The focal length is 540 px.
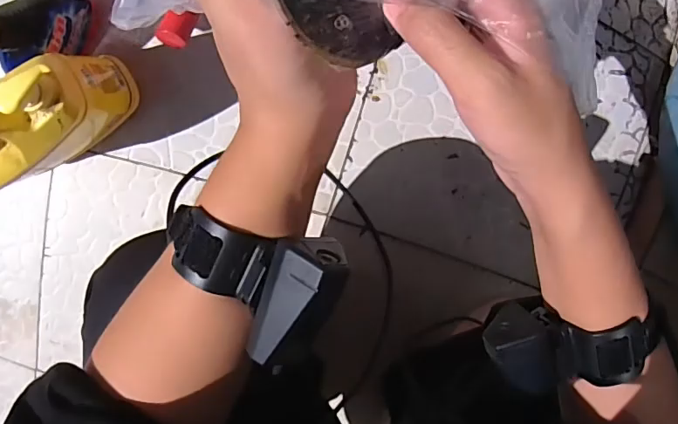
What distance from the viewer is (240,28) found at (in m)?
0.21

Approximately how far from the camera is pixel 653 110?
2.269ft

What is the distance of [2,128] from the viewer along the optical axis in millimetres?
434

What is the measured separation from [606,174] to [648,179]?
0.07 meters

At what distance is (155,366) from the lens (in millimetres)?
279

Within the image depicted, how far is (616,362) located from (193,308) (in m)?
0.23

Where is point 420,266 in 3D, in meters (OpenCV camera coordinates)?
(0.115, 0.074, 0.748)

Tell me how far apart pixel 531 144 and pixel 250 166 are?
130 mm

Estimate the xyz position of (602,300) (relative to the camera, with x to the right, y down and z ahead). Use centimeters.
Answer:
(13.7, 3.9, 25.2)

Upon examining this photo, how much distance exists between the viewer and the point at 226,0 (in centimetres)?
20.5

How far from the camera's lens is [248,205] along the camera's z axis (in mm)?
262

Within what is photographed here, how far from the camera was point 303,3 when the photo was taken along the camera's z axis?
0.20 meters

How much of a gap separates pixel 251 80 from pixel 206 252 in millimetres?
89

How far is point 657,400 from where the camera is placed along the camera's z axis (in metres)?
0.26

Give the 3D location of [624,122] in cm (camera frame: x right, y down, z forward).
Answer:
(41.6, -14.8, 70.0)

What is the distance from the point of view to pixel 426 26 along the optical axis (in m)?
0.20
